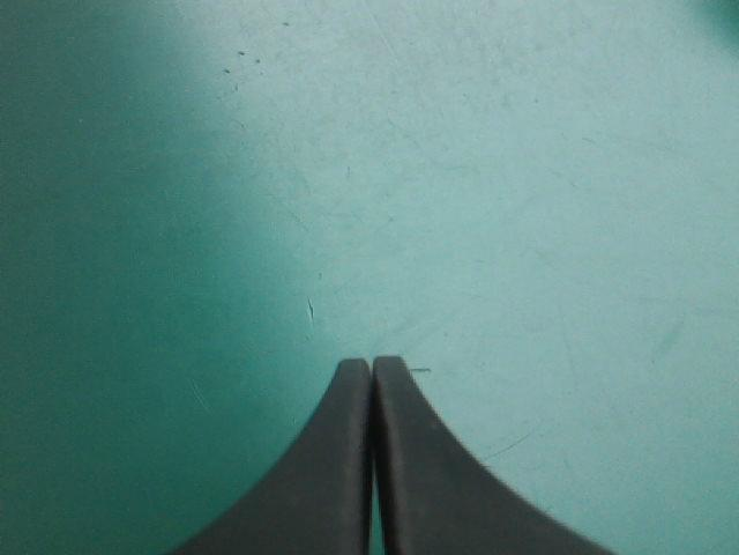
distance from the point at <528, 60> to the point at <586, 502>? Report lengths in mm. Best guess: 200 millimeters.
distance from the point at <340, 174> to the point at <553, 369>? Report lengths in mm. Best guess: 124 millimeters.
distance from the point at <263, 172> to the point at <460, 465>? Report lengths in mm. Best guess: 206 millimeters.
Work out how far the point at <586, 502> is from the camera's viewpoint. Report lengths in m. Its depth is about 0.201 meters.
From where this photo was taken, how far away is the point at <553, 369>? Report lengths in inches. It's 8.7 inches away.
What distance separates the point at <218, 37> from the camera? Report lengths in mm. Approximately 299 millimeters.
